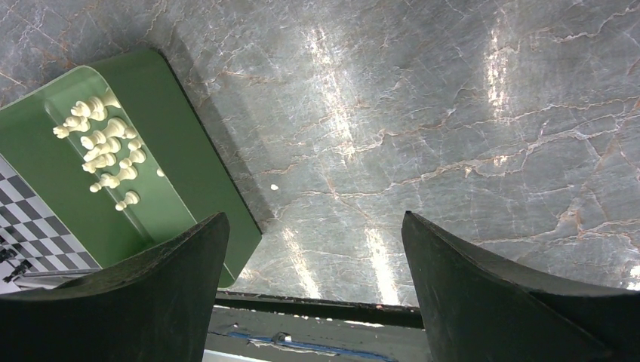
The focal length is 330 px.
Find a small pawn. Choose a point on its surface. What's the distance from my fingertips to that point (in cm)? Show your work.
Where the fingertips would meet: pixel (314, 220), depth ≈ 14.9 cm
Small pawn: pixel (132, 197), depth ≈ 36.1 cm
Ahead = object depth − fingertip depth = 36.1 − 14.9 = 21.2 cm
Right of the fingertips ≈ -20.6 cm
Down from the fingertips ≈ 0.1 cm
Straight-line distance = √(ahead² + right² + down²) = √(21.2² + (-20.6)² + 0.1²) = 29.6 cm
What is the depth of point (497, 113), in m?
0.20
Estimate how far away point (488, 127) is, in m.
0.21
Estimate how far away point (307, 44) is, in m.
0.21
